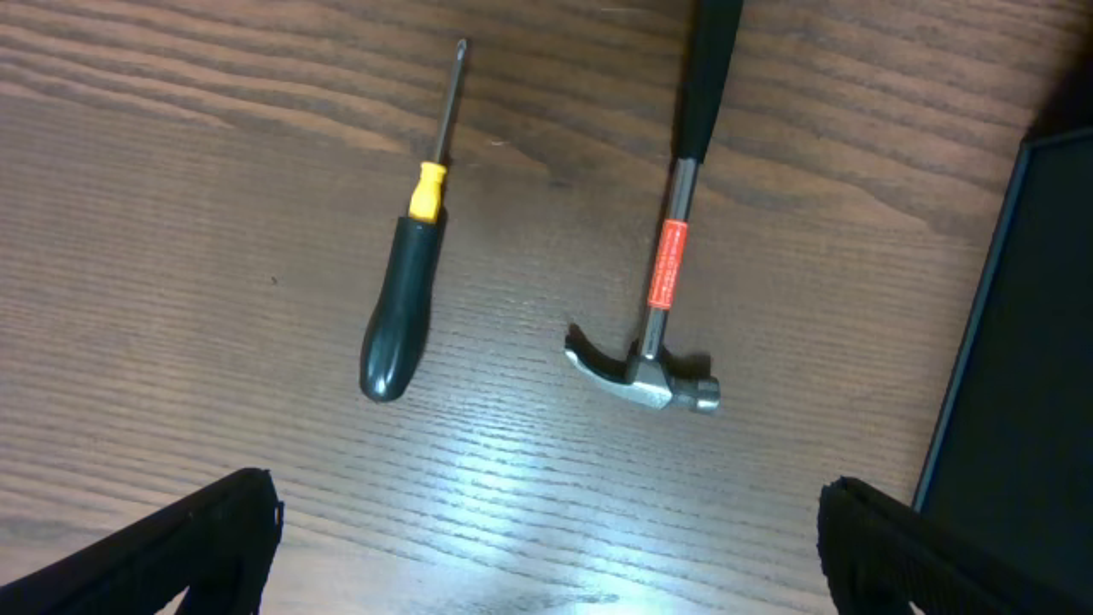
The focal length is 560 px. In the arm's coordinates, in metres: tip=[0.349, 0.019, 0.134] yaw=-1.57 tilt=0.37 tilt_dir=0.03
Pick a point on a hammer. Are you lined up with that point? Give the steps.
Hammer: pixel (639, 381)
Where the gripper would land: (551, 356)
Gap right in the picture ≈ 0.036 m
Gap up in the picture ≈ -0.007 m
Picture right, in the arm's axes = (cos(yaw), sin(yaw)) = (cos(-1.57), sin(-1.57)) = (0.001, -1.000)
Picture up, in the arm's axes = (-sin(yaw), cos(yaw)) = (1.000, 0.001)
Move = gap right * picture right + gap up * picture up = 0.036 * (0.001, -1.000) + (-0.007) * (1.000, 0.001) = (-0.007, -0.036) m
Goal = tip + move = (0.349, 0.019) + (-0.007, -0.036) = (0.342, -0.017) m
Length of the move = sqrt((-0.007)^2 + (-0.036)^2) = 0.037 m
Lined up (within 0.02 m)? 0.037 >= 0.02, so no
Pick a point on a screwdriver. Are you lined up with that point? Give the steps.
Screwdriver: pixel (397, 332)
Where the gripper would land: (551, 356)
Gap right in the picture ≈ -0.062 m
Gap up in the picture ≈ 0.012 m
Picture right, in the arm's axes = (cos(yaw), sin(yaw)) = (cos(-1.57), sin(-1.57)) = (0.001, -1.000)
Picture up, in the arm's axes = (-sin(yaw), cos(yaw)) = (1.000, 0.001)
Move = gap right * picture right + gap up * picture up = -0.062 * (0.001, -1.000) + 0.012 * (1.000, 0.001) = (0.012, 0.062) m
Goal = tip + move = (0.349, 0.019) + (0.012, 0.062) = (0.361, 0.081) m
Length of the move = sqrt(0.012^2 + 0.062^2) = 0.063 m
Lined up (within 0.02 m)? 0.063 >= 0.02, so no
